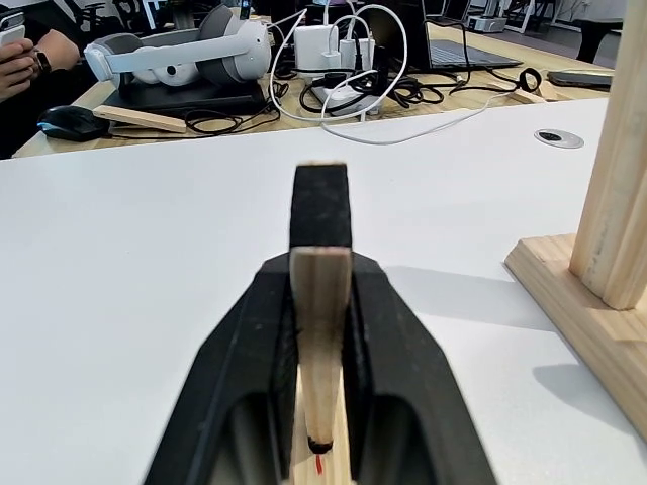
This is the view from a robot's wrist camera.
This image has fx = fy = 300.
> does the camera sit more than 4 centimeters from the thin crossbar at (320, 333)
Return a boolean.
true
> is the surface at (328, 69) further away than 110 centimeters from cam
Return a boolean.
false
> How far are the surface at (328, 69) and the thin crossbar at (320, 333) from each other?
57.7 centimeters
> Guess how far the surface at (250, 291) is from the lens.
7.2 centimeters
> Checking: how far is the surface at (99, 47) from my camera right now?
50.1 centimeters
> depth of the surface at (264, 187)
34.2 centimeters
> What distance is there between the surface at (264, 187) and the surface at (208, 24)?
33.9 centimeters
> Please tell me the depth of the surface at (208, 24) as seen from the camera.
48.5 centimeters
